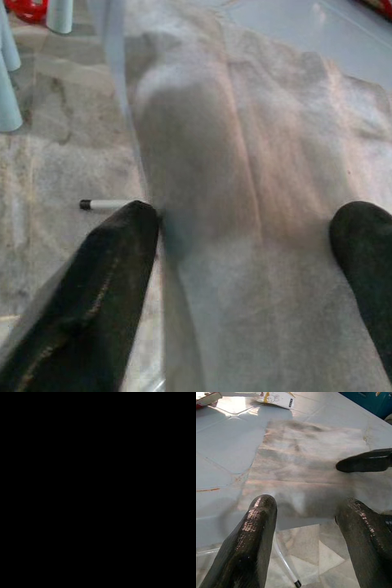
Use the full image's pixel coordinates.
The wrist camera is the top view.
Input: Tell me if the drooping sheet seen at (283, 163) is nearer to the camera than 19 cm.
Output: Yes
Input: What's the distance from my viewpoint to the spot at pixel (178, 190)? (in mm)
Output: ~99 mm
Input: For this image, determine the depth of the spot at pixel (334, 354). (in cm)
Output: ~8.0 cm
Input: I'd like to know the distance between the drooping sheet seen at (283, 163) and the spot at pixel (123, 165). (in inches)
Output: ~36.4 in
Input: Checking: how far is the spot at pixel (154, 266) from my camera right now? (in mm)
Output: ~105 mm
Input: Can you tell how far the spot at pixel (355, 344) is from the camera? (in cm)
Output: ~8.1 cm
